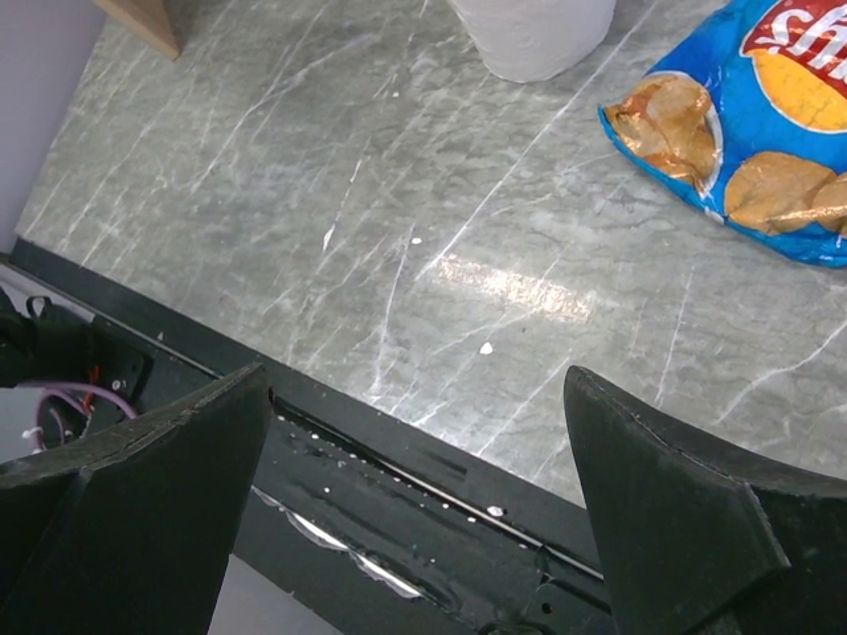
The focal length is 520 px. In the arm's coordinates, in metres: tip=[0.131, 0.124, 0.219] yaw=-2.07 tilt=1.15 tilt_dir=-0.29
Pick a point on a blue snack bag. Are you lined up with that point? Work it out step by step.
Blue snack bag: pixel (736, 119)
Going straight down, the gripper lands at: (570, 411)
Offset right in the picture: about 0.114 m
Offset up in the picture: about 0.168 m
Picture right, in the arm's axes = (cos(yaw), sin(yaw)) = (cos(-2.07), sin(-2.07)) = (-0.479, -0.878)
Picture up, in the arm's axes = (-sin(yaw), cos(yaw)) = (0.878, -0.479)
Move = offset right * picture right + offset up * picture up = 0.114 * (-0.479, -0.878) + 0.168 * (0.878, -0.479) = (0.093, -0.181) m
Goal = tip + move = (0.131, 0.124) + (0.093, -0.181) = (0.224, -0.057) m
Distance to move = sqrt(0.093^2 + (-0.181)^2) = 0.203 m
Lined up (within 0.02 m)? 0.203 >= 0.02, so no
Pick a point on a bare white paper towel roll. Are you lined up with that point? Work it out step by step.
Bare white paper towel roll: pixel (527, 40)
Going straight down, the gripper lands at: (570, 411)
Offset right in the picture: about -0.005 m
Offset up in the picture: about 0.252 m
Picture right, in the arm's axes = (cos(yaw), sin(yaw)) = (cos(-2.07), sin(-2.07)) = (-0.479, -0.878)
Picture up, in the arm's axes = (-sin(yaw), cos(yaw)) = (0.878, -0.479)
Move = offset right * picture right + offset up * picture up = -0.005 * (-0.479, -0.878) + 0.252 * (0.878, -0.479) = (0.224, -0.116) m
Goal = tip + move = (0.131, 0.124) + (0.224, -0.116) = (0.355, 0.008) m
Distance to move = sqrt(0.224^2 + (-0.116)^2) = 0.252 m
Lined up (within 0.02 m)? 0.252 >= 0.02, so no
